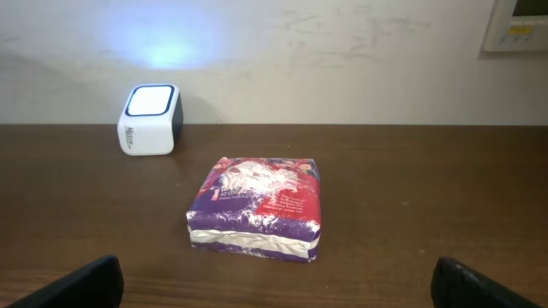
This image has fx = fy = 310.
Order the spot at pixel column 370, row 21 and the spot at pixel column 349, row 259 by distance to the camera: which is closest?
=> spot at pixel column 349, row 259
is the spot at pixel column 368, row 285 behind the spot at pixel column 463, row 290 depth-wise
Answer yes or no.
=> Yes
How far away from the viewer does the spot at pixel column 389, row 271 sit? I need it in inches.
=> 11.8
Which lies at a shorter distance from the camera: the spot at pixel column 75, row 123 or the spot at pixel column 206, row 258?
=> spot at pixel column 206, row 258
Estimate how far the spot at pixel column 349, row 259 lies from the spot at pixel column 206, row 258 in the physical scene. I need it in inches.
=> 5.8
